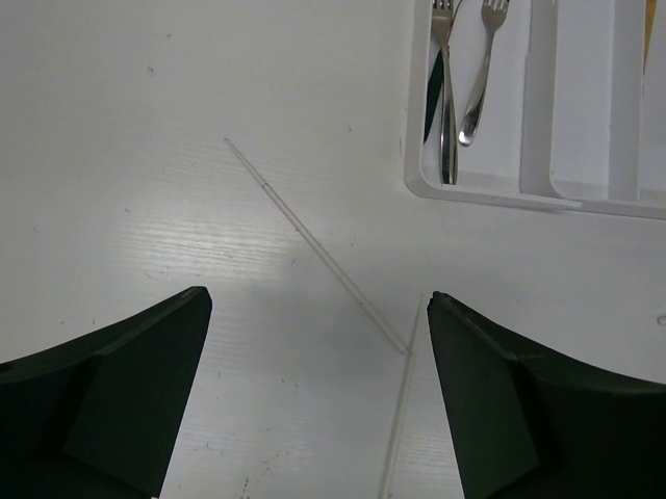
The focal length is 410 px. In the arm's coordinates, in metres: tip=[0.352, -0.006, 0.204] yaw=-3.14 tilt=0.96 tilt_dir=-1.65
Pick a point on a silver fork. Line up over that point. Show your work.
Silver fork: pixel (468, 129)
Going straight down, the gripper lands at: (300, 290)
Error right in the picture: about 0.142 m
Error up in the picture: about 0.140 m
Picture right, in the arm's axes = (cos(yaw), sin(yaw)) = (cos(-3.14), sin(-3.14)) = (-1.000, -0.002)
Picture up, in the arm's axes = (-sin(yaw), cos(yaw)) = (0.002, -1.000)
Move = error right * picture right + error up * picture up = 0.142 * (-1.000, -0.002) + 0.140 * (0.002, -1.000) = (-0.142, -0.140) m
Goal = tip + move = (0.352, -0.006) + (-0.142, -0.140) = (0.210, -0.146) m
Distance to move = sqrt((-0.142)^2 + (-0.140)^2) = 0.199 m
Lined up to begin with (within 0.02 m)? 0.199 >= 0.02, so no
